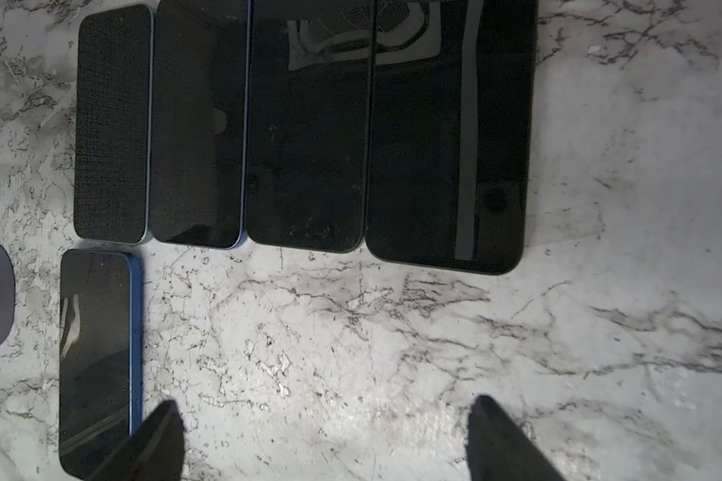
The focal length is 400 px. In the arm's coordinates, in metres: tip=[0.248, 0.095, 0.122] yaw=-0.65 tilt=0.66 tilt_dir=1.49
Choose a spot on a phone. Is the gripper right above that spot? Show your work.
Phone: pixel (205, 13)
Where the gripper would land: (402, 322)
Error right in the picture ≈ -0.110 m
Error up in the picture ≈ 0.163 m
Picture right, in the arm's axes = (cos(yaw), sin(yaw)) = (cos(-0.65), sin(-0.65)) = (0.796, -0.605)
Picture up, in the arm's axes = (-sin(yaw), cos(yaw)) = (0.605, 0.796)
Move = error right × picture right + error up × picture up = -0.110 × (0.796, -0.605) + 0.163 × (0.605, 0.796) = (0.011, 0.196) m
Goal = tip + move = (0.248, 0.095) + (0.011, 0.196) = (0.259, 0.291) m
Length of the move = √(0.011² + 0.196²) = 0.196 m
Lined up (within 0.02 m)? 0.196 ≥ 0.02, so no
